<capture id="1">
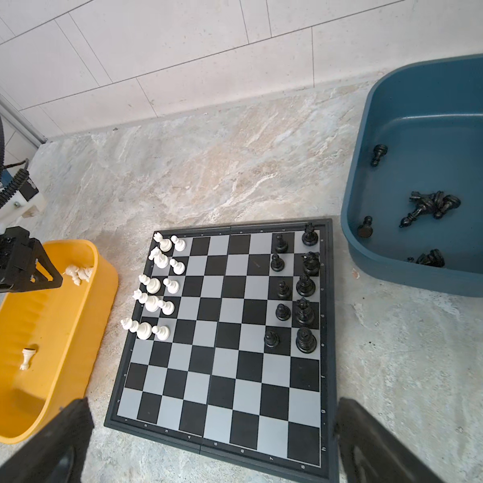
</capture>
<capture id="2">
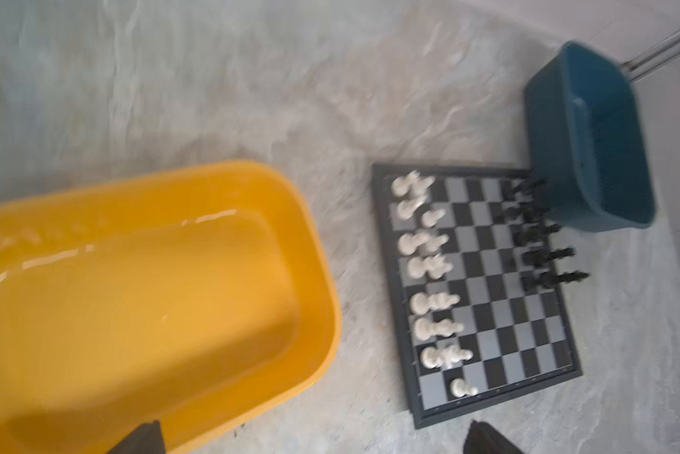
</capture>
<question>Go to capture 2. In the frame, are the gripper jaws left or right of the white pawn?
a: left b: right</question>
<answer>a: left</answer>
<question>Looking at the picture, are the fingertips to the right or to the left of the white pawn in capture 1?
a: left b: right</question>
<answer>b: right</answer>
